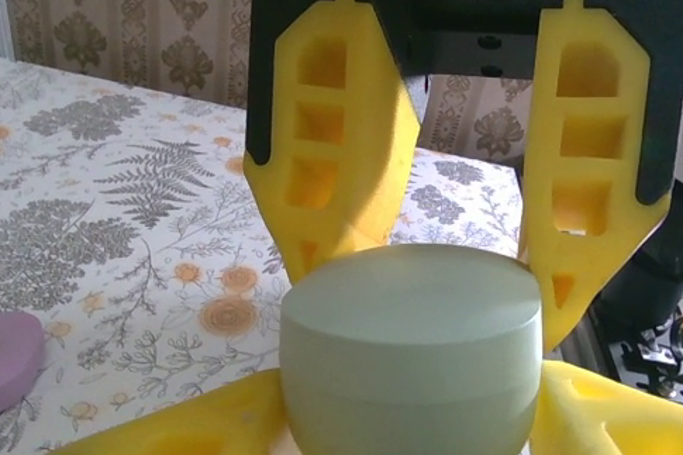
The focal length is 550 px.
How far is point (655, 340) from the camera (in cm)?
45.0
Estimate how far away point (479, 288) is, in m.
0.084
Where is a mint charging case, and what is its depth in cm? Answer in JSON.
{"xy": [413, 383], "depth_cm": 6.6}
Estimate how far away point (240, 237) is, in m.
0.470
